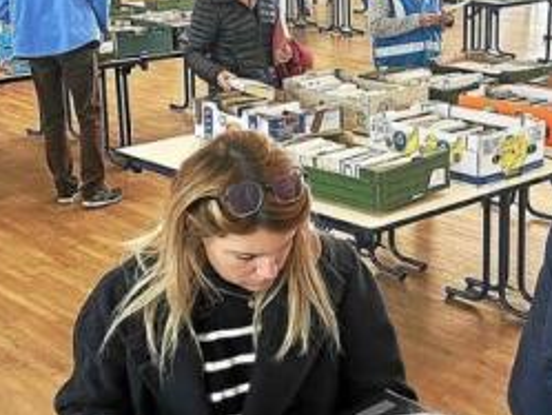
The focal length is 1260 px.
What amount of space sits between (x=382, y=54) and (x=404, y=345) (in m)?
1.66

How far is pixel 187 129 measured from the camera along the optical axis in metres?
8.35

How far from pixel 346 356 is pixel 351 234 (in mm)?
2345

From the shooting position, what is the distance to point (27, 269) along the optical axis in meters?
5.81

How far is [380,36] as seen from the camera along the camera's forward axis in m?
5.93

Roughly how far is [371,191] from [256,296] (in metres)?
2.27

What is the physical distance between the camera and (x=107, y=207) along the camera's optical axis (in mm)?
6730

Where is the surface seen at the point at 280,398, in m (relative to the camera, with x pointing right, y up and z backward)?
(0.01, -0.30, -1.96)

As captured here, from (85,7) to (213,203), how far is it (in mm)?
4727

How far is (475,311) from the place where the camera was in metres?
5.13

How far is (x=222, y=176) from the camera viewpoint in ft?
6.12

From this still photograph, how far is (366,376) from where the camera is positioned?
2.05 meters

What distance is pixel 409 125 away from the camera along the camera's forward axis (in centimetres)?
453

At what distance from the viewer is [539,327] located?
2.21 metres

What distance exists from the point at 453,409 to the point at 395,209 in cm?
71

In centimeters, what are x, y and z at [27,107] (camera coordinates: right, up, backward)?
(-176, 70, -907)

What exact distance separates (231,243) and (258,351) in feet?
0.61

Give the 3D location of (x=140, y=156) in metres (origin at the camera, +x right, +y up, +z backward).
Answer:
(-0.53, 0.20, -5.02)
